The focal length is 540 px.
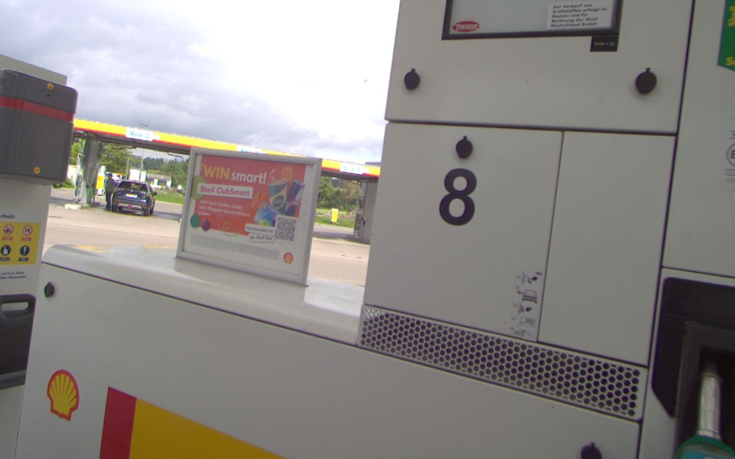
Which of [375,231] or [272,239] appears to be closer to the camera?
[272,239]

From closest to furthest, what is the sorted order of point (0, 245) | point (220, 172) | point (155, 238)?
point (220, 172) → point (0, 245) → point (155, 238)

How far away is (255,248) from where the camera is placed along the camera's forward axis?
58.2ft

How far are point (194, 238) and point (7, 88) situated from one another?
17078 millimetres

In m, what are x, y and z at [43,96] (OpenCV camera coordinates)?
(-1.18, -0.47, 1.86)

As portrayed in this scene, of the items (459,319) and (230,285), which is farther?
(459,319)

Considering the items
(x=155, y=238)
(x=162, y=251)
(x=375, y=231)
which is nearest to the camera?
(x=162, y=251)

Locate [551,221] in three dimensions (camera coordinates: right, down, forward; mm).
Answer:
(9225, -427, 28376)

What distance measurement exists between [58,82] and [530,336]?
837cm

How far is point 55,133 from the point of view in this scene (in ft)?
6.30

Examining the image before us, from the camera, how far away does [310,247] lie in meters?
22.3

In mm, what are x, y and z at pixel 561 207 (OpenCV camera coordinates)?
(9471, -1082, 27697)

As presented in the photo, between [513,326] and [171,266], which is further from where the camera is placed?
[171,266]

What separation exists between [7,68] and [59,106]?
1.45ft

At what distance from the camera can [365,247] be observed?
2489 cm

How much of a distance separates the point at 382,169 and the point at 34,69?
2439 cm

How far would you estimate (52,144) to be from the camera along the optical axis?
74.4 inches

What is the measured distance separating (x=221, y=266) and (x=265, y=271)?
3.51ft

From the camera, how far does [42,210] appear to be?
2095mm

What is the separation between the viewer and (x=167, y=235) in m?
17.8

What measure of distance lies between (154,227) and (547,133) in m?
20.5

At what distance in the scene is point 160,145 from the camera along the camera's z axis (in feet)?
88.7

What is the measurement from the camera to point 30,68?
6.54 feet
